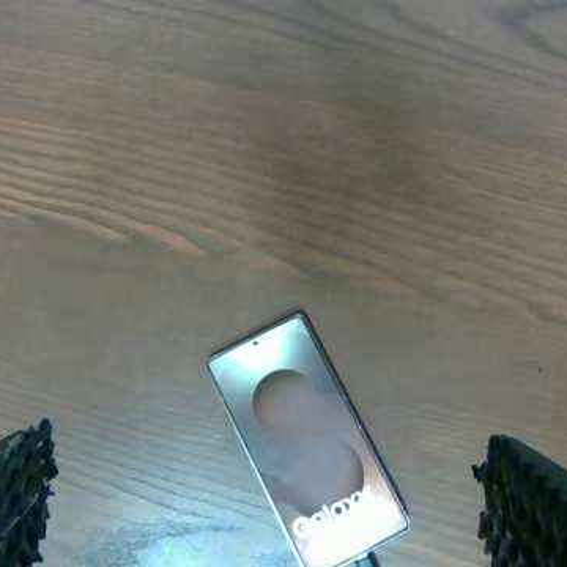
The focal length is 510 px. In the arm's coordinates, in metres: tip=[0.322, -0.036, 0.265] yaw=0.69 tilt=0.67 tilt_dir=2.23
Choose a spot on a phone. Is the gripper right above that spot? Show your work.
Phone: pixel (334, 498)
Going straight down, the gripper lands at: (266, 413)
Error right in the picture ≈ 0.048 m
Error up in the picture ≈ -0.056 m
Picture right, in the arm's axes = (cos(yaw), sin(yaw)) = (cos(0.69), sin(0.69)) = (0.771, 0.637)
Picture up, in the arm's axes = (-sin(yaw), cos(yaw)) = (-0.637, 0.771)
Move = error right · picture right + error up · picture up = 0.048 · (0.771, 0.637) + (-0.056) · (-0.637, 0.771) = (0.073, -0.013) m
New position = tip + move = (0.322, -0.036) + (0.073, -0.013) = (0.395, -0.049) m
Length of the move = √(0.073² + (-0.013)²) = 0.074 m
Lined up (within 0.02 m)? 0.074 ≥ 0.02, so no
